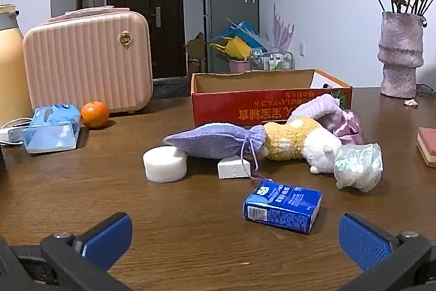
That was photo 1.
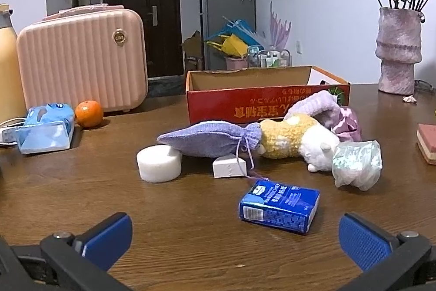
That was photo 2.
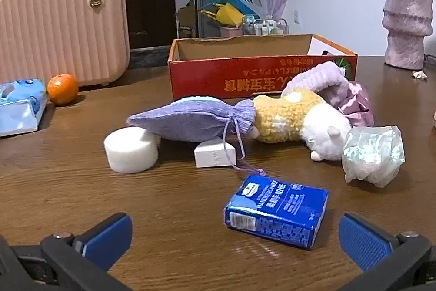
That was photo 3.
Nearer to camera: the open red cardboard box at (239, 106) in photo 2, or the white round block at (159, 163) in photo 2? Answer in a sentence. The nearer to the camera, of the open red cardboard box at (239, 106) in photo 2 and the white round block at (159, 163) in photo 2, is the white round block.
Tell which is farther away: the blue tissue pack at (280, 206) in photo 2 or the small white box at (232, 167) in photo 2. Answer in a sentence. Out of the blue tissue pack at (280, 206) in photo 2 and the small white box at (232, 167) in photo 2, the one further from the camera is the small white box.
